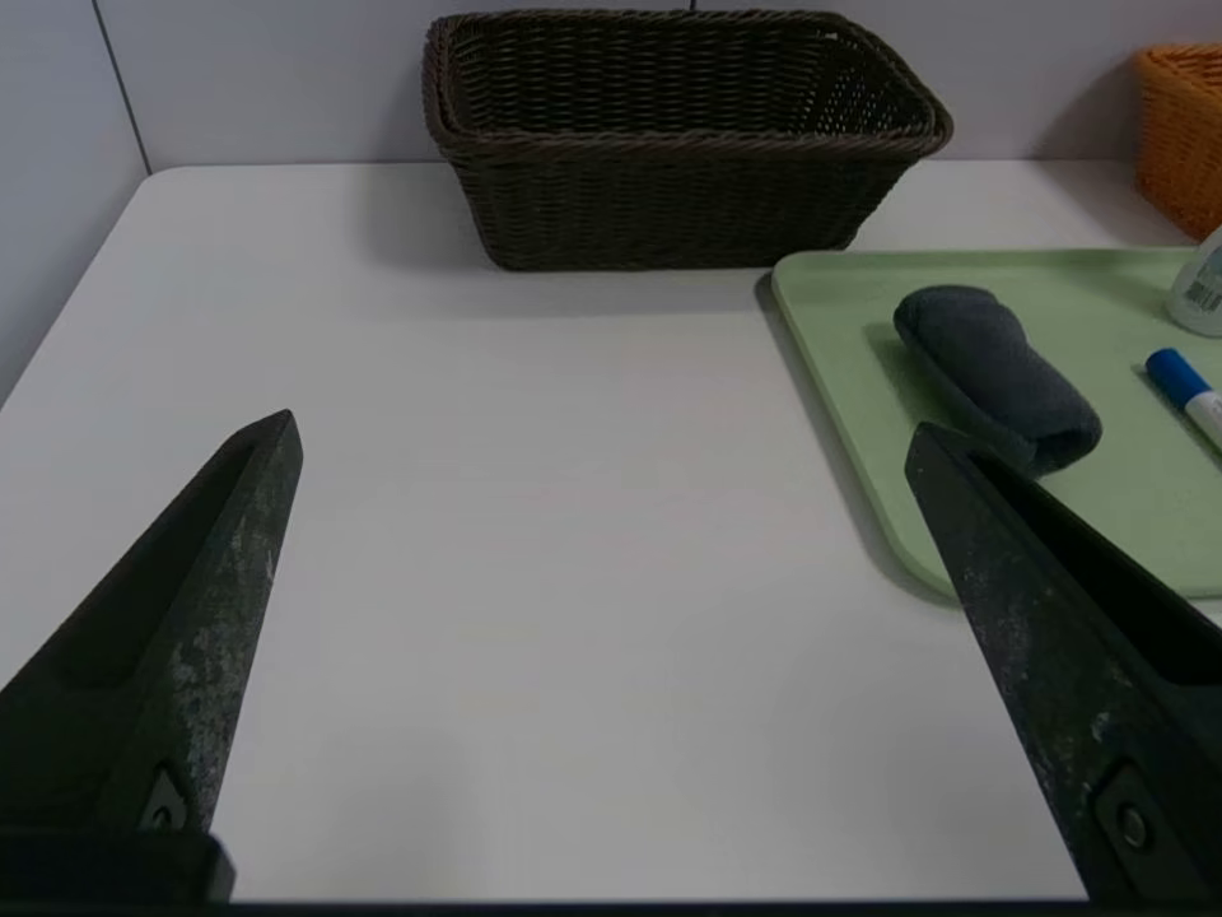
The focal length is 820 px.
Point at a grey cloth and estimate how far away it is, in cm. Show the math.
Position in the image: (1024, 412)
Edge pixels: (953, 411), (1030, 347)
Size in the image = sqrt((1030 - 953)**2 + (411 - 347)**2) = 100 px
Physical size ~ 4.4 cm
Distance = focal length * physical size / size in the image = 820 * 4.4 / 100 = 36.1 cm
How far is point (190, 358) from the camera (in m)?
0.45
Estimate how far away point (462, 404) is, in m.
0.42
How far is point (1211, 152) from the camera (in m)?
0.54
